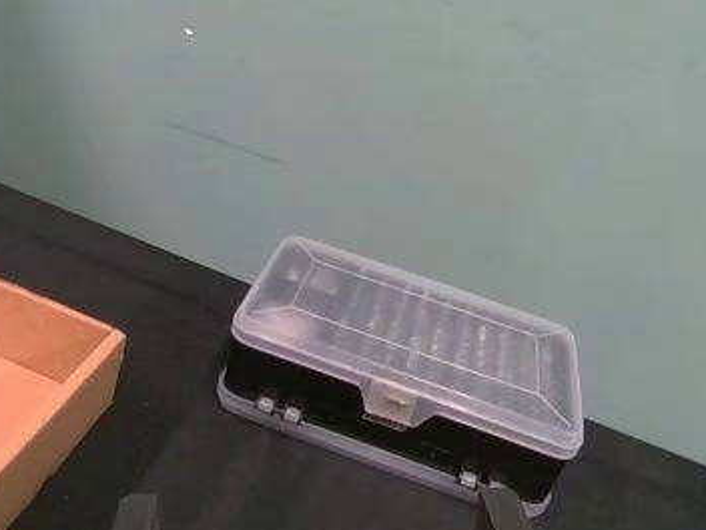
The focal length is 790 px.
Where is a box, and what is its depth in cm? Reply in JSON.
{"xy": [418, 378], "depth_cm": 33.6}
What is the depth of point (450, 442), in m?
0.334
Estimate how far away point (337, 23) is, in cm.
64.0
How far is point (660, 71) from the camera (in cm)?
56.4
